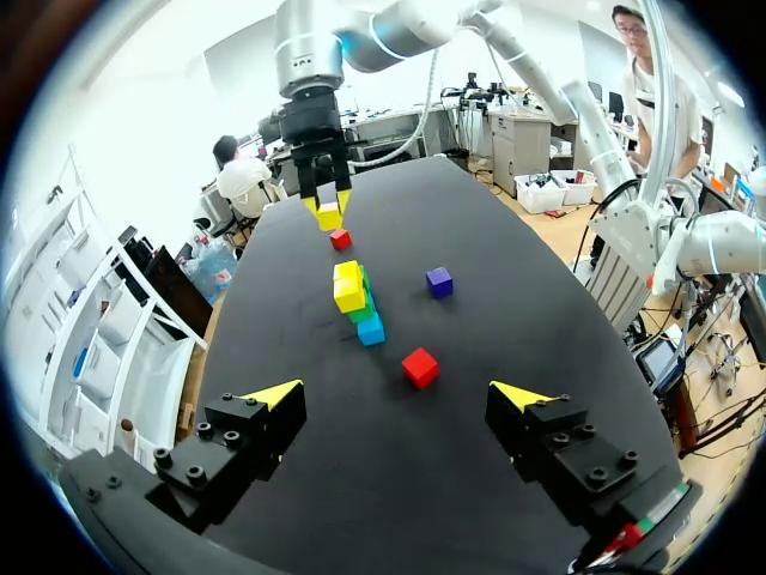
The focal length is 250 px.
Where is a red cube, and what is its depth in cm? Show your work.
Location: (421, 368)
Edges: (408, 356), (432, 380)
Size in pixels = √((432 - 408)² + (380 - 356)²) = 34 px
Physical size ≈ 3.9 cm
Depth = focal length · physical size / size in pixels = 250 · 3.9 / 34 = 28.7 cm
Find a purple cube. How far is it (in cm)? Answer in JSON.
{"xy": [439, 282], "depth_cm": 35.5}
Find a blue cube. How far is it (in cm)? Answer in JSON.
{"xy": [371, 332], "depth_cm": 32.2}
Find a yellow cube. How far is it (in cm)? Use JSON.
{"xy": [328, 215], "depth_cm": 33.7}
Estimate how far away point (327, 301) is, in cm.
41.7
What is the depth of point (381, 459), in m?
0.233
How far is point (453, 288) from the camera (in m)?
0.382
